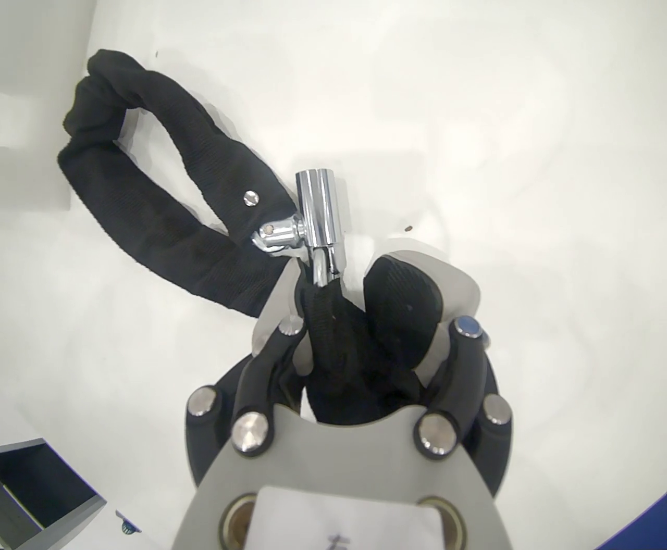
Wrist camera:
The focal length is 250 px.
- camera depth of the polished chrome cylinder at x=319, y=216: 10.4 centimeters.
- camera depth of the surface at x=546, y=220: 9.9 centimeters.
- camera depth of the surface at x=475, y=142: 9.9 centimeters.
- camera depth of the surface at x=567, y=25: 8.6 centimeters.
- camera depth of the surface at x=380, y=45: 9.9 centimeters.
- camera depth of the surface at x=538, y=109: 9.3 centimeters.
